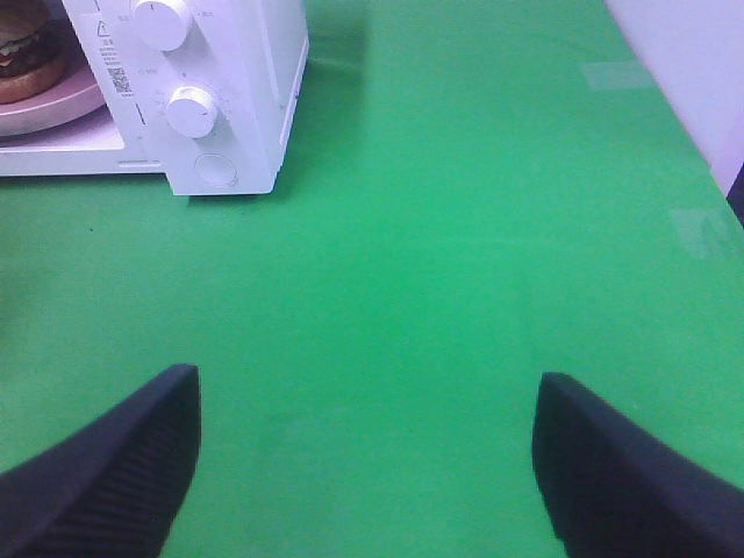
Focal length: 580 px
To center the round white dial seen at (164,22) on the gripper's axis, what sideways and vertical motion is required? -> 13.4 centimetres left, 7.9 centimetres up
For alignment with the round flush button seen at (215,169), what lateral step should the arm take? -> 12.8 centimetres left
Approach-axis distance from fingertips to the round white dial seen at (164,22), please. -> 32.8 centimetres
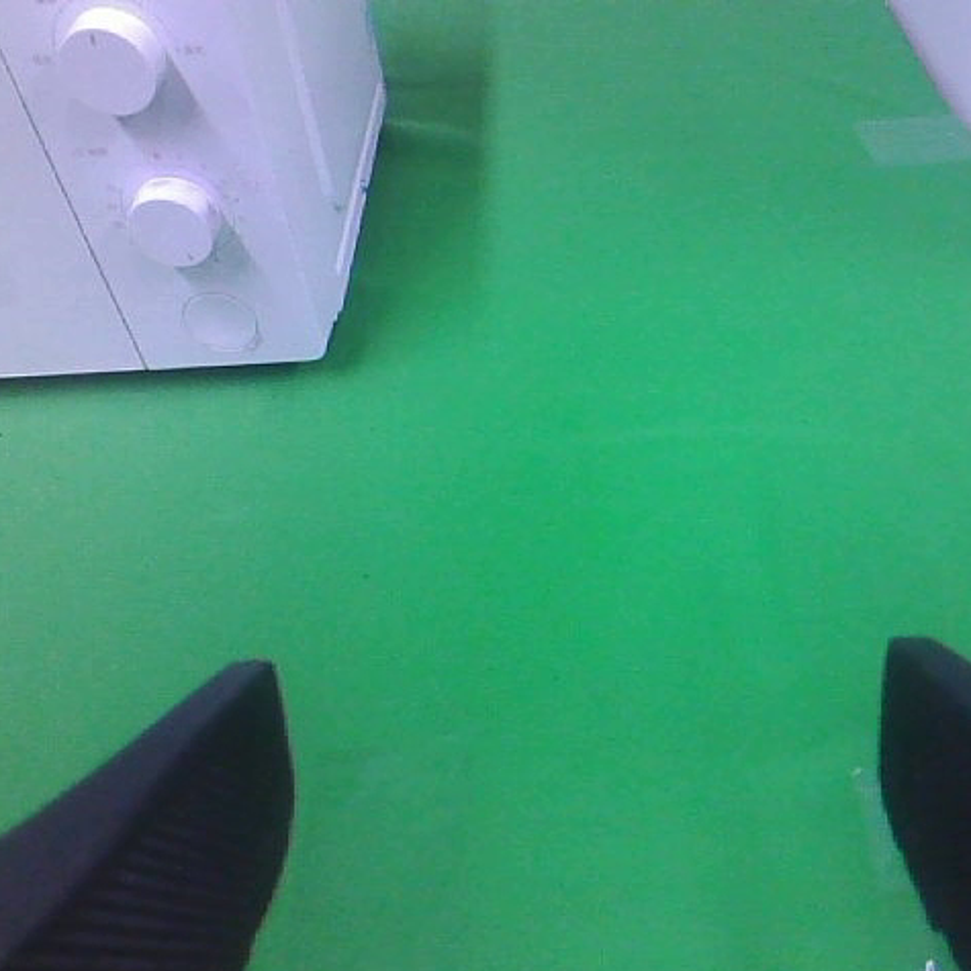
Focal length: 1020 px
To center the round white dial seen at (109,52) on the gripper's axis, what sideways and vertical motion is required? -> 16.7 centimetres left, 7.4 centimetres up
For alignment with the round flush button seen at (219,317), what lateral step should the arm take? -> 16.2 centimetres left
Approach-axis distance from fingertips to the round flush button seen at (219,317), please. -> 39.5 centimetres
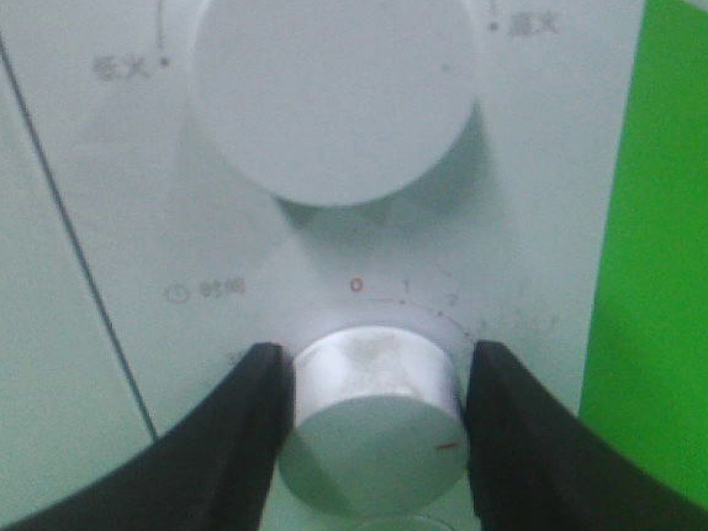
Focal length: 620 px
To center the round white dial seen at (331,62) on the gripper's axis, what sideways and vertical motion is required? -> 0.6 centimetres left, 6.4 centimetres up
